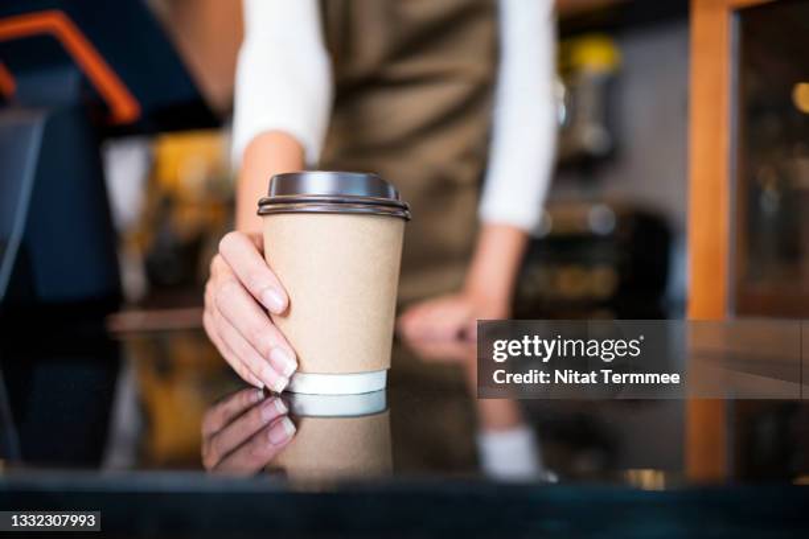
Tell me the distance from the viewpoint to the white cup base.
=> About 26.6 inches.
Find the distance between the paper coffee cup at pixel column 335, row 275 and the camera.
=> Depth: 25.8 inches.
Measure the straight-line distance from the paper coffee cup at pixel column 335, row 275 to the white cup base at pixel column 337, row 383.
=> 2.7 inches
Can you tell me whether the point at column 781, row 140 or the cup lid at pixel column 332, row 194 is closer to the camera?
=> Should be the cup lid at pixel column 332, row 194.
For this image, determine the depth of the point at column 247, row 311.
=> Around 27.2 inches.
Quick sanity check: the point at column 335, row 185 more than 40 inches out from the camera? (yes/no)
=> no
